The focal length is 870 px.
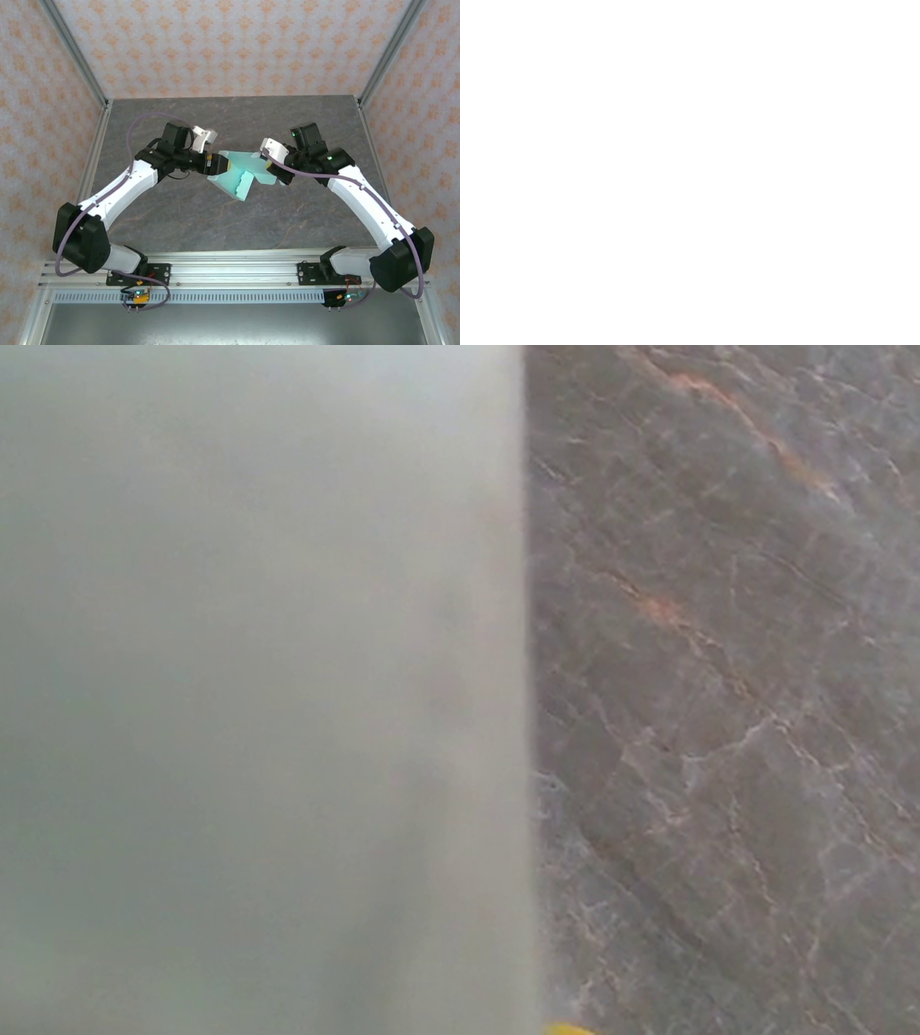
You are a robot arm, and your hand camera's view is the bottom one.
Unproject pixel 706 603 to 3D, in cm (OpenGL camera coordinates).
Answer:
(10.1, 3.5, -34.9)

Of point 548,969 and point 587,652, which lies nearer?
point 548,969

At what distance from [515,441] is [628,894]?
19.0 centimetres

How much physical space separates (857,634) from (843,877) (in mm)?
104

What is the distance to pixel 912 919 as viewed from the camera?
31.6 cm

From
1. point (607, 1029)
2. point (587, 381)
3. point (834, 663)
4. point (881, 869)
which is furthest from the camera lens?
point (587, 381)

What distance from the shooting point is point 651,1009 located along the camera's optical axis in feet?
0.964

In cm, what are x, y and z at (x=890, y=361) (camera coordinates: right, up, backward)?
(20.5, 15.6, -40.4)

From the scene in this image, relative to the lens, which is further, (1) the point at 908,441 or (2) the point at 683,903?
(1) the point at 908,441

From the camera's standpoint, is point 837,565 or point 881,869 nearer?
point 881,869

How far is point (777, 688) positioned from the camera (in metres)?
0.341

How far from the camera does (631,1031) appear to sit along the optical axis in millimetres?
291

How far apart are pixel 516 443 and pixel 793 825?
19.0cm

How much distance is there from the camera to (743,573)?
356mm

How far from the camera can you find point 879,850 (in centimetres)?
32.4

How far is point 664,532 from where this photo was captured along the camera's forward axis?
357 millimetres

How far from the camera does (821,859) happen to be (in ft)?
1.049

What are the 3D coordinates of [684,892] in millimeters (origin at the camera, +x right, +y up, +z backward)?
(83, -75, -309)

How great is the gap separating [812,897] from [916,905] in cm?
4.4

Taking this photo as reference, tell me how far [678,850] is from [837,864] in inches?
2.56

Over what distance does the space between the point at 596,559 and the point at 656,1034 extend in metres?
0.183

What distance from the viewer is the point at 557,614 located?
339 mm

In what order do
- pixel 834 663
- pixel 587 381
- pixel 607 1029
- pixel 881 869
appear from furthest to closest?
1. pixel 587 381
2. pixel 834 663
3. pixel 881 869
4. pixel 607 1029
